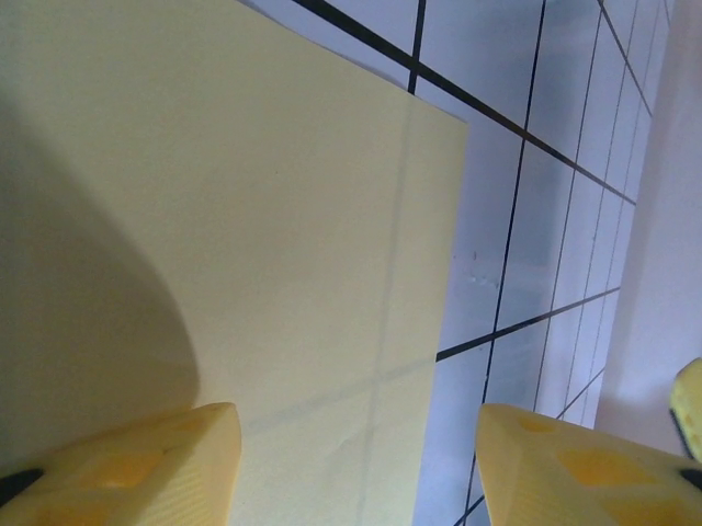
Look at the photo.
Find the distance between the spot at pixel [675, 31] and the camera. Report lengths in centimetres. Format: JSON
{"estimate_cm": 52.9}

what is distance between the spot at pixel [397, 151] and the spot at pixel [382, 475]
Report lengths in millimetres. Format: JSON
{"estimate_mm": 114}

